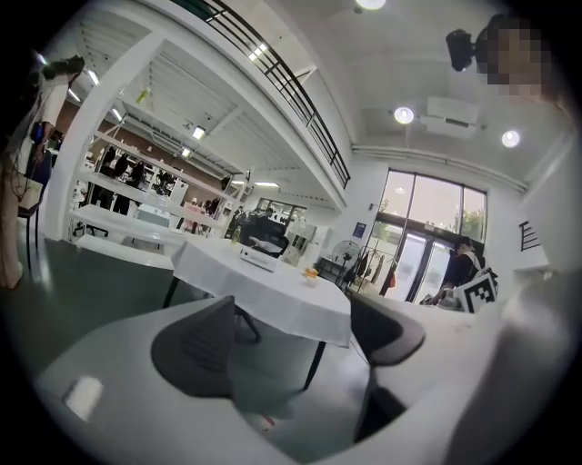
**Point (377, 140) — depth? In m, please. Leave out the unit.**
3.90

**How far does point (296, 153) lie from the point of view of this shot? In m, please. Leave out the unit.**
2.22

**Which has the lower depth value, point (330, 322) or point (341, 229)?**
point (330, 322)

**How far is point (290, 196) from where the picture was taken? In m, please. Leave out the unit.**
5.81

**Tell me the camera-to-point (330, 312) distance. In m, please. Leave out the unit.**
0.65

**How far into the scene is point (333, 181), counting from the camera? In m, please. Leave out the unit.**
3.22

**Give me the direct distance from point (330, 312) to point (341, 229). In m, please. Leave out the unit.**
3.84

